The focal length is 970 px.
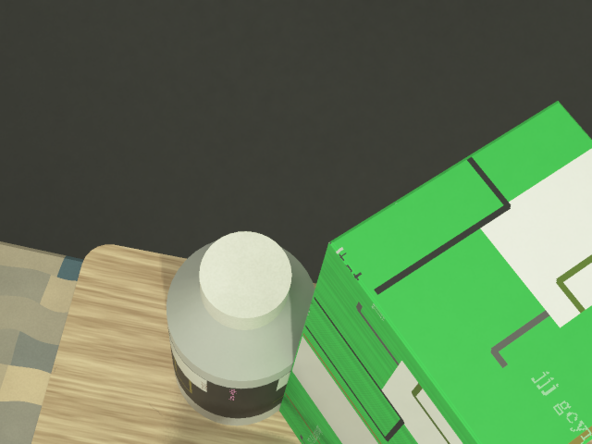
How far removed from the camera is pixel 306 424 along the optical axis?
1.225 feet

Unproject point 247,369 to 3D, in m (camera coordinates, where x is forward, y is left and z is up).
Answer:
(0.333, 0.017, -0.051)

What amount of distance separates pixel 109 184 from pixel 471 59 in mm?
501

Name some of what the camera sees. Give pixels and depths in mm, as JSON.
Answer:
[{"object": "bottle", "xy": [237, 326], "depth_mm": 319}]

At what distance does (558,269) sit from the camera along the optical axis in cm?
23.6

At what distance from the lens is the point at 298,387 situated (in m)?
0.351

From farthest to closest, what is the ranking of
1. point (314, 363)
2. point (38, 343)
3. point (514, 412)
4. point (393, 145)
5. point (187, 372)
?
point (393, 145) > point (38, 343) > point (187, 372) > point (314, 363) > point (514, 412)

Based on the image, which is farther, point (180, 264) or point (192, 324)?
point (180, 264)

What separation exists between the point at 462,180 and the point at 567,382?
0.055 m

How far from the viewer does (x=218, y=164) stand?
119.7 centimetres

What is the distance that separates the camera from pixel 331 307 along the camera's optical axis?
0.262m

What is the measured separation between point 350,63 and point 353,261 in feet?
3.480

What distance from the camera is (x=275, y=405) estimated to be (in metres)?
0.392

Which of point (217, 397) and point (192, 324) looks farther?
point (217, 397)

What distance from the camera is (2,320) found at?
16.38 inches

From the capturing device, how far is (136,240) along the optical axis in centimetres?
114.8

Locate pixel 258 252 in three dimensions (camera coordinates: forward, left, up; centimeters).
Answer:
(31.9, 1.2, -1.0)

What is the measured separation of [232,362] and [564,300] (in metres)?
0.133
